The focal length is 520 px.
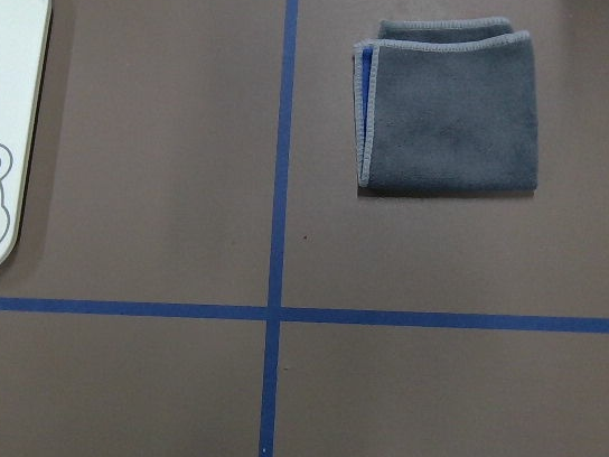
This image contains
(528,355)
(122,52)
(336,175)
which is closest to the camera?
(528,355)

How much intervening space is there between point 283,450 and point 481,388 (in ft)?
0.462

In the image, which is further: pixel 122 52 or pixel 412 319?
pixel 122 52

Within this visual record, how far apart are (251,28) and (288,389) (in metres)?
0.286

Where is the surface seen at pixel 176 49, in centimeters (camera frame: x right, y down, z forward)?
(-10.6, -14.8, 42.7)

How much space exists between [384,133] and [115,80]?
226 mm

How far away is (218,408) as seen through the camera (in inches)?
14.25

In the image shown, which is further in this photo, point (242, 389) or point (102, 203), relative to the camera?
point (102, 203)

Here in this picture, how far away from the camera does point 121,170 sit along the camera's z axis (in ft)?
1.337

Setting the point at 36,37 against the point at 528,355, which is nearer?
the point at 528,355

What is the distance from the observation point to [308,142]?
0.399 metres

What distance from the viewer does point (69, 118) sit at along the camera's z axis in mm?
422

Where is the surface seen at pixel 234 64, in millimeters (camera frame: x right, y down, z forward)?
(-57, -133, 420)

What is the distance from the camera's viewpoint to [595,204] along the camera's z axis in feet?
1.219

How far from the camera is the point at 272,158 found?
399 millimetres

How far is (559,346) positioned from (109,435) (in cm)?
31.8

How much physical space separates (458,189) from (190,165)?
0.664 feet

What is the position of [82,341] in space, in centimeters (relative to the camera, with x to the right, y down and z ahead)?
(-16.6, 8.4, 38.0)

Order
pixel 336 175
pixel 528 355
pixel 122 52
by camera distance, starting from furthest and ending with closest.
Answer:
pixel 122 52, pixel 336 175, pixel 528 355

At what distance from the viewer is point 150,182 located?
403mm

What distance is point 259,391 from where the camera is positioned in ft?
1.189

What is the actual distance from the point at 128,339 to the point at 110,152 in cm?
14.9

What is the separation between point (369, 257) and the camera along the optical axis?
1.235 feet
